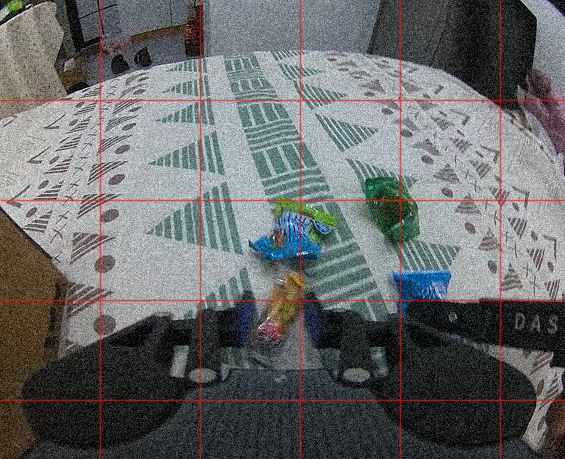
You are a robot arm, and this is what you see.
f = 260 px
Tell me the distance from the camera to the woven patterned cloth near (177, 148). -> 24.4 centimetres
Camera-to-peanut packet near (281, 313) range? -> 15.0 centimetres
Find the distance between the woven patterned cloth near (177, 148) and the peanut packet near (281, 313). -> 19.5 centimetres
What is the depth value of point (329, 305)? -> 16.8 centimetres
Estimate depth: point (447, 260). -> 19.4 centimetres
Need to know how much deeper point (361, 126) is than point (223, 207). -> 7.6 centimetres
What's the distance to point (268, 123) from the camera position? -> 27.5 centimetres
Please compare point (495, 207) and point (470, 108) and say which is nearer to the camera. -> point (495, 207)
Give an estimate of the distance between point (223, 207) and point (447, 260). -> 19.6 centimetres
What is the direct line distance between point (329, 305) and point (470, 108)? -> 46.1 centimetres
